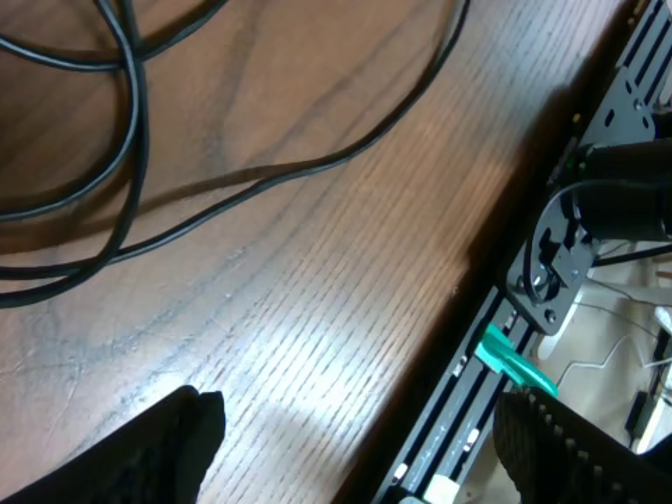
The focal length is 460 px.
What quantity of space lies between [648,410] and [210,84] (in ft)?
8.103

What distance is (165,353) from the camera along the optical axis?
0.665 feet

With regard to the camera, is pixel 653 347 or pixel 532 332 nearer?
pixel 532 332

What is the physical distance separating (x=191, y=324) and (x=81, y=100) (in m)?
0.101

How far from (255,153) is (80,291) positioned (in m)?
0.095

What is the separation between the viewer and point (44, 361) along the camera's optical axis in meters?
0.181

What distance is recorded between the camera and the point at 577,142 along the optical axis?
0.301m

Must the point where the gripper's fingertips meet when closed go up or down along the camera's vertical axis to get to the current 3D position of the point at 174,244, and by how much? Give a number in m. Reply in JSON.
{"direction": "up", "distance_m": 0.037}

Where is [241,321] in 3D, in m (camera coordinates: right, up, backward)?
(-0.045, -0.033, -0.219)

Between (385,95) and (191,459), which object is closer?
(191,459)

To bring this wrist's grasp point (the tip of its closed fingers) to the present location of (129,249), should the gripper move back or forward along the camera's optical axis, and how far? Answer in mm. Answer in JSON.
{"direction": "forward", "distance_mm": 83}

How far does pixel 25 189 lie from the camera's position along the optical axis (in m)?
0.174

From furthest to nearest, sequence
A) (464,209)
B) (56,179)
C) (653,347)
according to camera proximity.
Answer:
(653,347)
(464,209)
(56,179)

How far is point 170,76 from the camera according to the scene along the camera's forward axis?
19.7cm

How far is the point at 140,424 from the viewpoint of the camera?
7.7 centimetres

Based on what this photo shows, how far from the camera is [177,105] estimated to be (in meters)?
0.199

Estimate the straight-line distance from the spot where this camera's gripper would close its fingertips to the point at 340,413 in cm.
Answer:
16.5

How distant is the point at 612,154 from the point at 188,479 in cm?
29.8

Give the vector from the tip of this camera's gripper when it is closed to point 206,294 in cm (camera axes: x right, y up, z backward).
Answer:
(-6.3, 1.4, -11.5)

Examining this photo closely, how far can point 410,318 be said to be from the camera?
27.1cm

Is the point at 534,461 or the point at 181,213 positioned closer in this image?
the point at 534,461

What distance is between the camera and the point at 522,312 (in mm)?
289

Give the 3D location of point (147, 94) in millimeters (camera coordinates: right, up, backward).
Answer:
(-78, 66, -193)

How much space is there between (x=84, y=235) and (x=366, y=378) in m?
0.158

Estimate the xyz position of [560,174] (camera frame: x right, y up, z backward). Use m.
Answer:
(0.149, 0.052, -0.293)

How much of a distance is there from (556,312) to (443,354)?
0.285 ft

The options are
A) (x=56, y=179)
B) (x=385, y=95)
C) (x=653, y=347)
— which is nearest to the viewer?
(x=56, y=179)
